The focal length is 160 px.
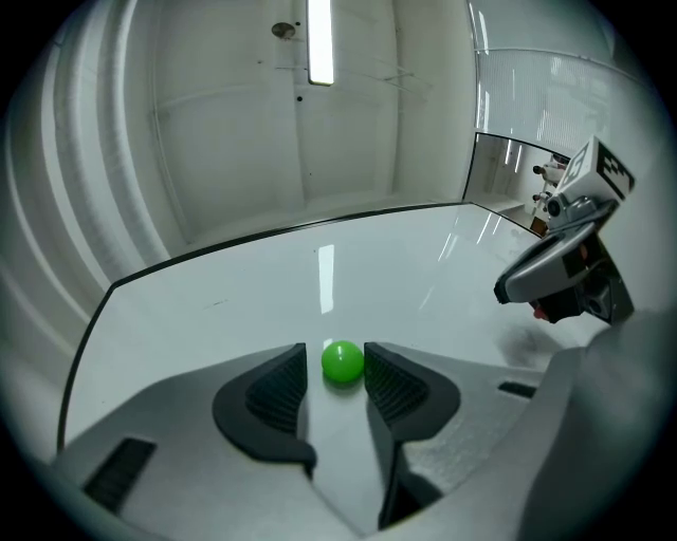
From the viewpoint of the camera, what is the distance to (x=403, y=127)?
1922mm

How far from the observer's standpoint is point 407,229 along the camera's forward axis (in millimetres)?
299

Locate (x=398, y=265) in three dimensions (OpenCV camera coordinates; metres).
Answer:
(0.082, -0.002, 0.207)

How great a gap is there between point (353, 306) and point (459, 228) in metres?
0.349

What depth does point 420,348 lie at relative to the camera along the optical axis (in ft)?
0.404

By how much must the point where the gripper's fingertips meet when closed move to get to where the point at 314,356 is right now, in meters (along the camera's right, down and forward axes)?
(-0.026, 0.018, 0.007)

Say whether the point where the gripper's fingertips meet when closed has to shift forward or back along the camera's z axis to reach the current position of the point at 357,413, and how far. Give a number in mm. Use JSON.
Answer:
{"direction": "back", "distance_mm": 28}

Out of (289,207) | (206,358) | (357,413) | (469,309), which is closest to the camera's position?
(357,413)

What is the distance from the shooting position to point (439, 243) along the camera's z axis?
0.845 feet

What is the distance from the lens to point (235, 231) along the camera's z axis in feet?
4.782

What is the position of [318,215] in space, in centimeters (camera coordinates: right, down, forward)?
(-20.3, -58.7, 173.7)

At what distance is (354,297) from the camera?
0.164 m

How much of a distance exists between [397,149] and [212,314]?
310.1 centimetres

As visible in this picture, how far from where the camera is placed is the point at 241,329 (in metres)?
0.130

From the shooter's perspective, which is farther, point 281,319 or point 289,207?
point 289,207

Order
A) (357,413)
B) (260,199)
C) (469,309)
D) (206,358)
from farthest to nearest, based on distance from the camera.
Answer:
(260,199)
(469,309)
(206,358)
(357,413)

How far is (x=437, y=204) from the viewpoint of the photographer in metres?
0.486

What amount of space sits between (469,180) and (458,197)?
0.866ft

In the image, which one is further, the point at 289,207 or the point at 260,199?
the point at 289,207

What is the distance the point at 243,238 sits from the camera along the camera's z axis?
270 mm

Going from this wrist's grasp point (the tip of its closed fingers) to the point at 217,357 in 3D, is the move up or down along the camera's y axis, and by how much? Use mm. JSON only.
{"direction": "down", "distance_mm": 24}

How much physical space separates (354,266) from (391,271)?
0.048m

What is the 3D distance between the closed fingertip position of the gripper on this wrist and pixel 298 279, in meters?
0.100

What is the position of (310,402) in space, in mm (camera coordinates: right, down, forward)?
(-18, 91, 88)

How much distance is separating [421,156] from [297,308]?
108.49 inches

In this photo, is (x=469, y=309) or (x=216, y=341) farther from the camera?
(x=469, y=309)

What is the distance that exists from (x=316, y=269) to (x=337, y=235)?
0.330 ft
